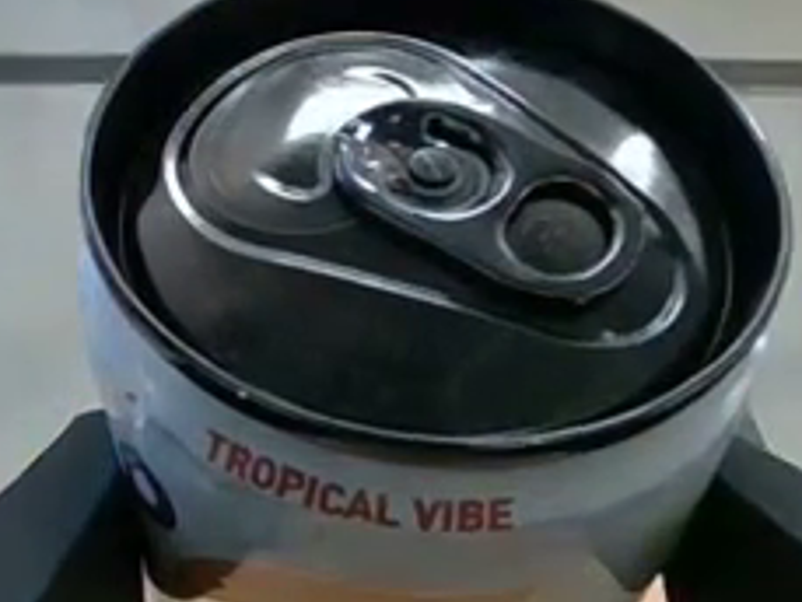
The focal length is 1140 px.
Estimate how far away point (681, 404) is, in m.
0.07
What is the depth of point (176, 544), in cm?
8.8
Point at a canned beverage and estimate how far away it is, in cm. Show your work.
Location: (436, 236)
Opposite edges: (113, 428), (733, 428)
Apparent size = 733 - 113 = 620 px
True size ≈ 4.6 cm
Depth = focal length * true size / apparent size = 1140 * 4.6 / 620 = 8.5 cm
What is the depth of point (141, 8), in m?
1.99
